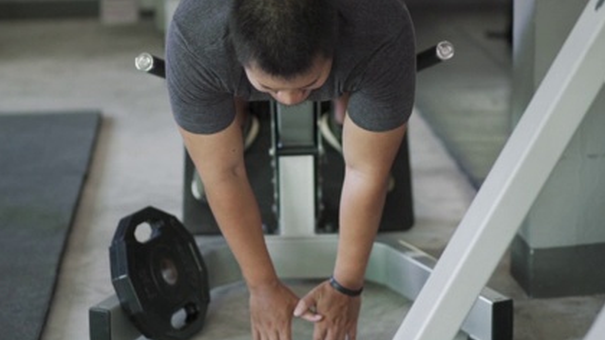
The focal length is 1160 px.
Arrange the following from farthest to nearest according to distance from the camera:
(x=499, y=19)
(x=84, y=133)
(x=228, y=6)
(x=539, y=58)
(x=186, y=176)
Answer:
(x=499, y=19) > (x=84, y=133) > (x=186, y=176) > (x=539, y=58) > (x=228, y=6)

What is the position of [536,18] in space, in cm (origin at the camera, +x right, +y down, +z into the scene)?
(47, -30, 232)

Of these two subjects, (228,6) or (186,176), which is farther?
(186,176)

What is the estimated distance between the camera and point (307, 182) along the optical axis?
251 centimetres

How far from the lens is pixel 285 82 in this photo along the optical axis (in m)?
1.47

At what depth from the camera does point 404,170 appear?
9.89ft

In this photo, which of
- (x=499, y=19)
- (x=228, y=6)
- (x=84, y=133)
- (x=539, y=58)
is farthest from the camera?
(x=499, y=19)

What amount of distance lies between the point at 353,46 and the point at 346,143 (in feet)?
1.05

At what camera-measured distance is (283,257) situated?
253 cm

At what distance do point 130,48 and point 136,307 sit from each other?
3.53m

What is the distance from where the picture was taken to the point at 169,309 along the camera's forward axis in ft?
7.44

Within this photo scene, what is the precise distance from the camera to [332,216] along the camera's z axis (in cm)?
283

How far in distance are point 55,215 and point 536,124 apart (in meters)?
1.77

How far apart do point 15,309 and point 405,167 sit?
108 cm

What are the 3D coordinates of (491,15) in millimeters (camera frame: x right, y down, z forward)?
(1007, -823, 6170)

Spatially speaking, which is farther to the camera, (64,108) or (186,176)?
(64,108)

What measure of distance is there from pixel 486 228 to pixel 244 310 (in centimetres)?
94

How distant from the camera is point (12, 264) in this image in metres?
2.72

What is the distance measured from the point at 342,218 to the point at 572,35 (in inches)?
21.9

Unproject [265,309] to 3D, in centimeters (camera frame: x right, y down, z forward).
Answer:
(-6, 24, 205)

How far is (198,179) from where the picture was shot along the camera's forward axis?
2836mm

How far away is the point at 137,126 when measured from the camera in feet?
13.5

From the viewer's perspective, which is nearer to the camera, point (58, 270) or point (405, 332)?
point (405, 332)
